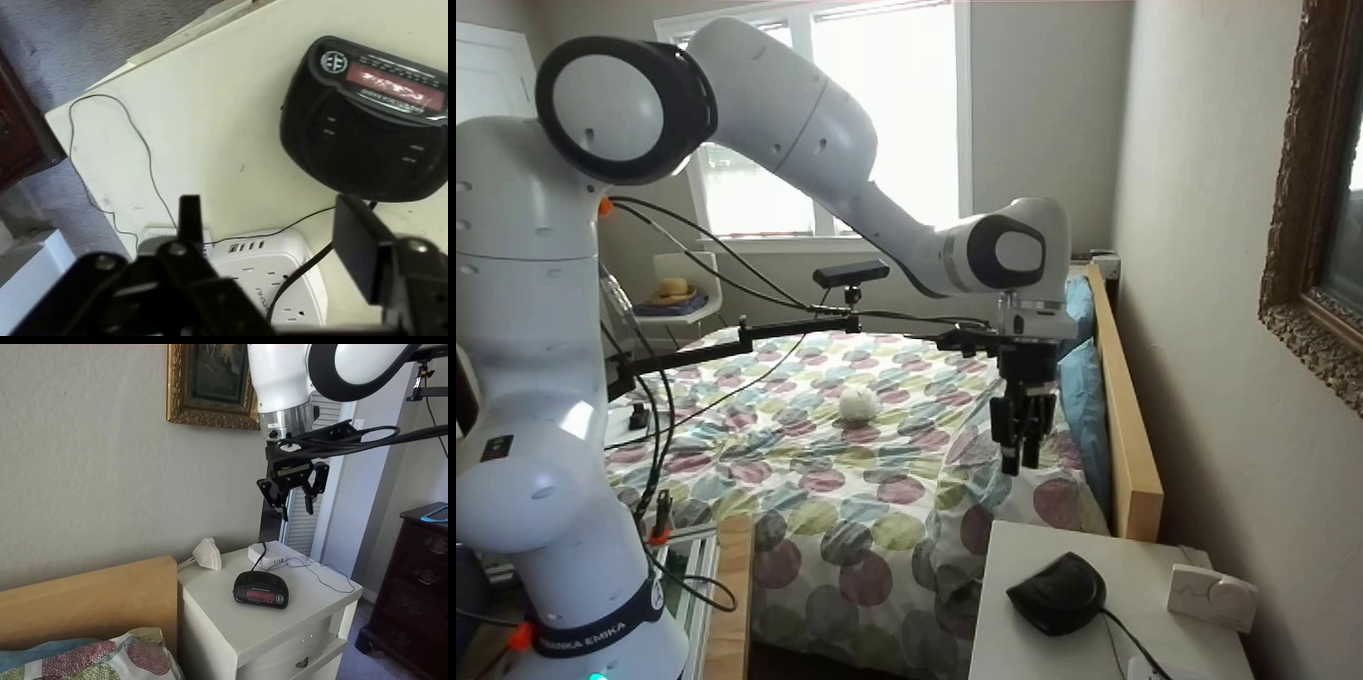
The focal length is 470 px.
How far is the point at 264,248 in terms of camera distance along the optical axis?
445 mm

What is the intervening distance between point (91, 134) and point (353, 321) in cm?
33.4

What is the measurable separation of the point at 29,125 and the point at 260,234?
905 mm

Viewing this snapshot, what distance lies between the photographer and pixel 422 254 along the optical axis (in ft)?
0.408

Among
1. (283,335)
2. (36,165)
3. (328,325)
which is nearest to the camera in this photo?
(283,335)

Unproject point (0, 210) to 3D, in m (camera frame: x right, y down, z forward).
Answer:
(-0.767, 0.144, 1.555)

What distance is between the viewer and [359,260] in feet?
0.485

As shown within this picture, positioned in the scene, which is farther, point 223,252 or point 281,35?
point 223,252

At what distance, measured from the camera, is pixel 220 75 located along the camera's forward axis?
1.338 feet

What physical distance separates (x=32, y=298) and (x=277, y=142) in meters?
1.239

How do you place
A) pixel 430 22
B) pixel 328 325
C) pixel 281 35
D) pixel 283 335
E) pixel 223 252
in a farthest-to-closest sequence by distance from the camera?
1. pixel 328 325
2. pixel 223 252
3. pixel 281 35
4. pixel 430 22
5. pixel 283 335

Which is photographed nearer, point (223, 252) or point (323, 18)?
point (323, 18)

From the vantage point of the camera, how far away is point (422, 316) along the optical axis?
0.307 feet

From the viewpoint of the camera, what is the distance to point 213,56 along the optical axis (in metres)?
0.400

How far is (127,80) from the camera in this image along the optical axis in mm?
431

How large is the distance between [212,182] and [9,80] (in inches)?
35.13

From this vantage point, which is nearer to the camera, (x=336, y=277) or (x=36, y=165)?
(x=336, y=277)

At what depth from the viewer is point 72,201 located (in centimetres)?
146.4

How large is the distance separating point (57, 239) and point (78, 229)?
0.276 ft

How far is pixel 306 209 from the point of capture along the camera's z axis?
45.4cm

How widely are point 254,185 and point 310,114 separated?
0.388 ft

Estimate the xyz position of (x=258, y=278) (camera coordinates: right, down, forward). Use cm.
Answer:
(3.2, 10.6, 45.5)

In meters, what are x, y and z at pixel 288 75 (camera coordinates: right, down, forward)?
(0.052, -0.077, 0.393)
